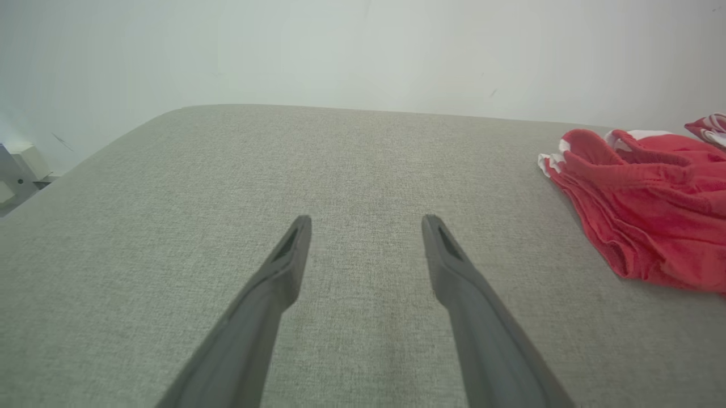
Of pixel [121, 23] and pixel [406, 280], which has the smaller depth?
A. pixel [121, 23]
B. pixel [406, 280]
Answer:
B.
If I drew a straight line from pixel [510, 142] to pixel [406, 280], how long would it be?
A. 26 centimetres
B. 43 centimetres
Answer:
A.
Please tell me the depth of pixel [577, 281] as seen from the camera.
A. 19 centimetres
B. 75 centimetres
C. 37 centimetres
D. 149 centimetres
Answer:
A.
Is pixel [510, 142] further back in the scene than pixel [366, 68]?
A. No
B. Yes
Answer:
A.
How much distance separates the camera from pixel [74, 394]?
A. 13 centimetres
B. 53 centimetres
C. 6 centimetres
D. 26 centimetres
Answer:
A.
